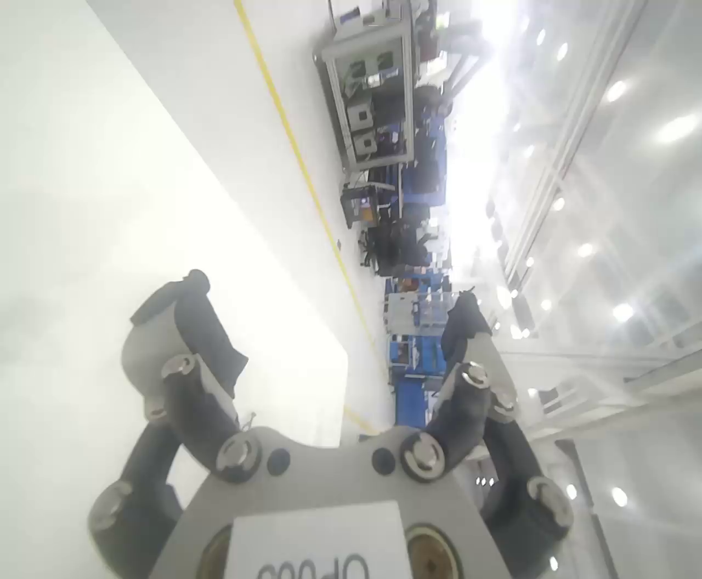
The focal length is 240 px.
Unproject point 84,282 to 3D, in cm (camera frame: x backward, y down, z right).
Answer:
(-20.4, -0.4, -21.1)

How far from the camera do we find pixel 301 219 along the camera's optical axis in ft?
5.373

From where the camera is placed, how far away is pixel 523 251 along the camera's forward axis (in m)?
4.638

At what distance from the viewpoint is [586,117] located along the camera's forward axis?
3.398m

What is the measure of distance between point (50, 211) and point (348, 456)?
0.903 ft

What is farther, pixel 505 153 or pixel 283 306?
pixel 505 153

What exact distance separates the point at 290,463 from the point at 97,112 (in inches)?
12.93

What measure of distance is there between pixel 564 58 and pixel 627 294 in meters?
3.608

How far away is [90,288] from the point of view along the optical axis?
0.680 ft

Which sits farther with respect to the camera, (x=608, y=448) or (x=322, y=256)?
(x=608, y=448)

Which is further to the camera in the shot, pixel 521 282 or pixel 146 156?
pixel 521 282

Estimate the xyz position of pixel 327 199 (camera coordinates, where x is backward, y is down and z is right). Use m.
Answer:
(-2.039, -0.737, -0.087)

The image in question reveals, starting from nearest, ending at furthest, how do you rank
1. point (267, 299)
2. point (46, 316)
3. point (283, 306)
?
point (46, 316), point (267, 299), point (283, 306)

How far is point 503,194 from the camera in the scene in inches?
195.72

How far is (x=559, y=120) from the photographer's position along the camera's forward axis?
148.09 inches

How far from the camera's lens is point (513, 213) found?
4768mm

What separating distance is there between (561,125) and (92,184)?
5.595 meters

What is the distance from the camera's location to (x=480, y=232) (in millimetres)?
5014

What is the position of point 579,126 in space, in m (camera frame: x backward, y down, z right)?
(-3.476, -2.291, 3.448)

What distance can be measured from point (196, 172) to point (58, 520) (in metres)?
0.349

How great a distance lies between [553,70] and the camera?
12.709ft

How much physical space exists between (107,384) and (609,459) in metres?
5.515

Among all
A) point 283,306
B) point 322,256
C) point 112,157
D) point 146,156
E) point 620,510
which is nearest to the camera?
point 112,157
